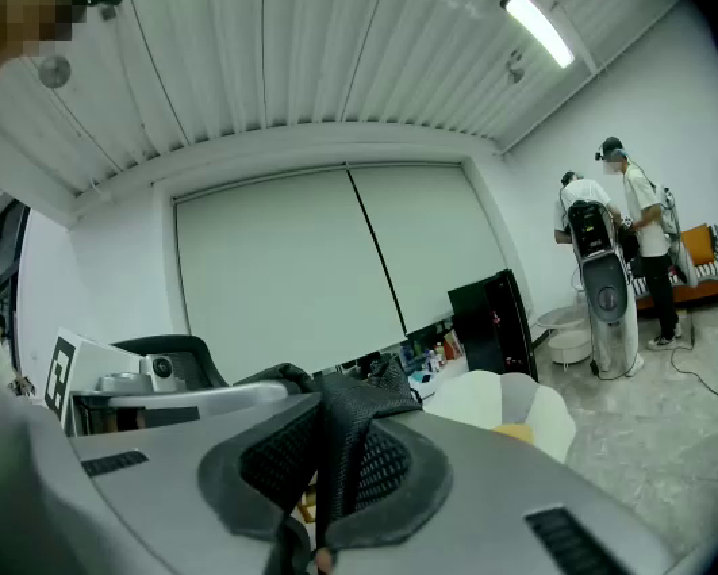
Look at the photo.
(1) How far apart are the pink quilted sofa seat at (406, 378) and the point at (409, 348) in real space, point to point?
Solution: I can't answer that: there isn't a pink quilted sofa seat in the photo.
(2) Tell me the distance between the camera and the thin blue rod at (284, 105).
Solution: I can't see the thin blue rod here.
(3) Point to any seat.
Solution: (510, 403)
